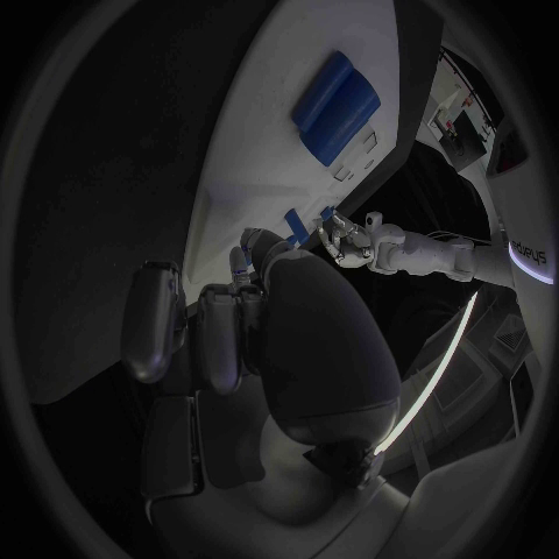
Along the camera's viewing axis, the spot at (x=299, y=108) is 7.7 cm out.
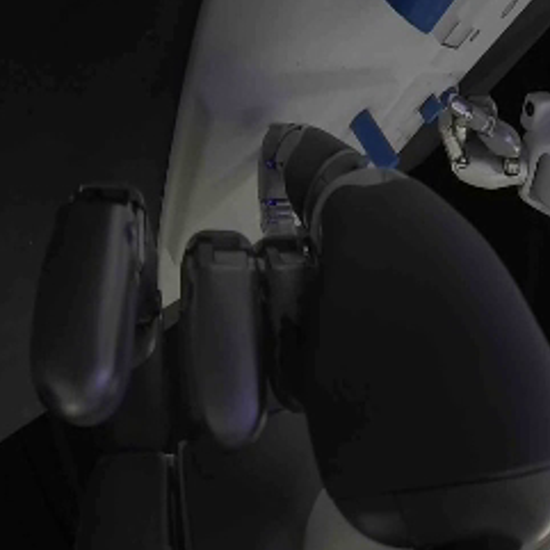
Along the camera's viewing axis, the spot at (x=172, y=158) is 13.4 cm out.
